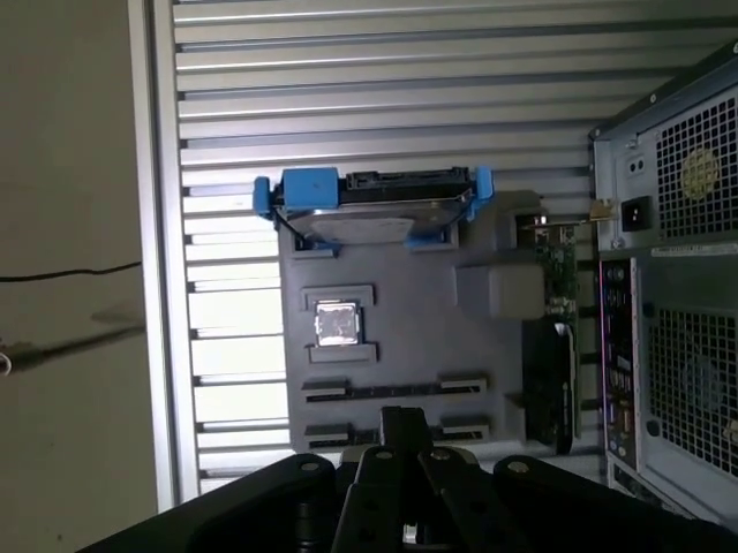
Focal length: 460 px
Is it more than 60 cm from the camera to the point at (104,148)?
yes
Tell me the distance between the point at (210,240) and the grey holder at (404,347).
18.4 cm
Depth estimate for the blue-framed hard drive at (369,207), please.
22.8 cm
Work out how far the thin dark strip at (392,391) is from the camera's viewpoint.
37.0 cm
Is the processor chip at (336,324) nearer the camera than the dark expansion card at (552,381) is?
no
dist the dark expansion card at (552,381) to the thin dark strip at (392,391)?
12.5 cm
Measure how far the processor chip at (336,324) and the blue-framed hard drive at (369,207) are from each other.
15.3 cm
